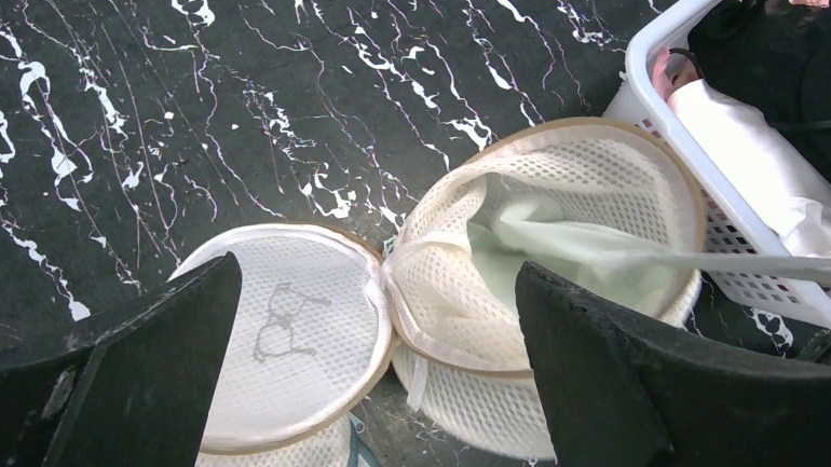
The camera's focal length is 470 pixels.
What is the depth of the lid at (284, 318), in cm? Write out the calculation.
True span ≈ 13.5 cm
Endpoints: (268, 225), (305, 436)
Span in pixels = sqrt((305 - 268)^2 + (436 - 225)^2) = 214 px
Depth = focal length * true span / span in pixels = 470 * 13.5 / 214 = 29.6 cm
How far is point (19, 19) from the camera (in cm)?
34.6
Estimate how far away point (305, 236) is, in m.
0.320
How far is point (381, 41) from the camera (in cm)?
39.5
